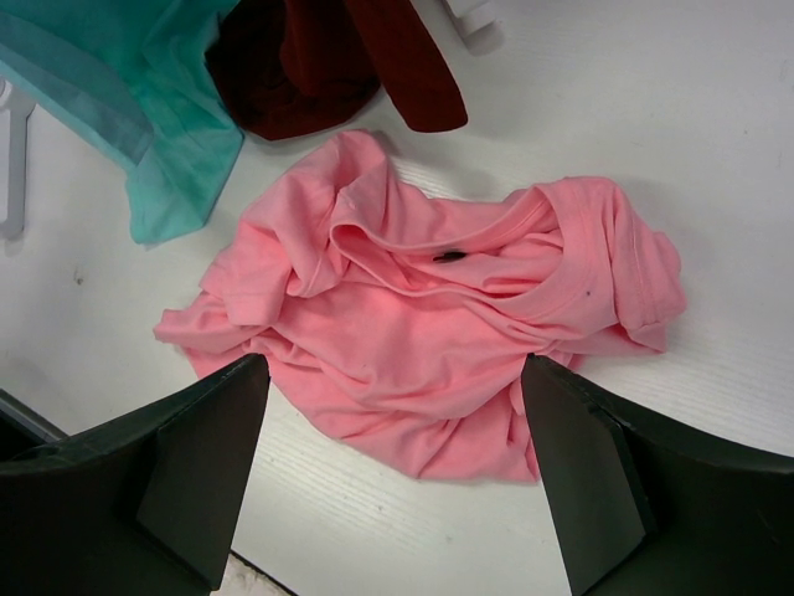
Prompt: How deep is the cloth at (295,65) relative to the fingertips, in the gripper's pointing direction in m? Digits only.
Response: 0.279

Prompt: Estimate the distance between the fingertips and the pink fabric at (398,348). Answer in m. Digits only.
Response: 0.196

Prompt: Sideways, where's the cloth at (295,65) compared to the fingertips in m? Digits only. Use signs: + is right.
Response: -0.073

